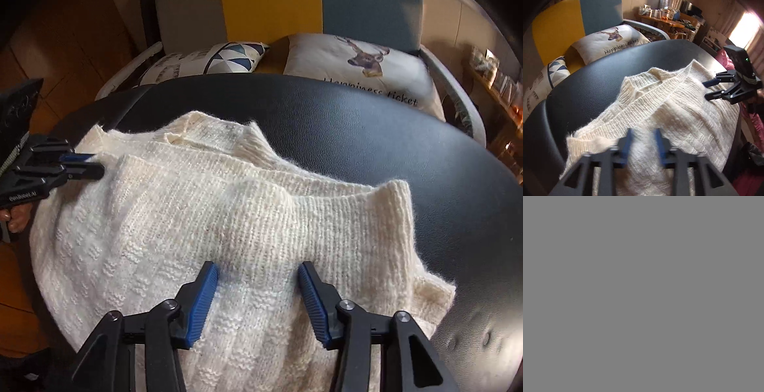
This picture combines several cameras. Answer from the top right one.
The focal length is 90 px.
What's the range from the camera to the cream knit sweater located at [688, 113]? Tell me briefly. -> Around 14.6 cm.
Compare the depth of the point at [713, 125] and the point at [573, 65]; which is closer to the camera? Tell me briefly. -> The point at [713, 125], by the look of it.
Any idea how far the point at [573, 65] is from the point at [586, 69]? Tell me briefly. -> Approximately 40.9 cm.
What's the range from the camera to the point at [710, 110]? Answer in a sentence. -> The point at [710, 110] sits about 16.4 cm away.
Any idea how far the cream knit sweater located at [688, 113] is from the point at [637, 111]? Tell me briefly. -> Roughly 8.7 cm.
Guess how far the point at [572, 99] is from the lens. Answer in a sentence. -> The depth is 17.3 cm.
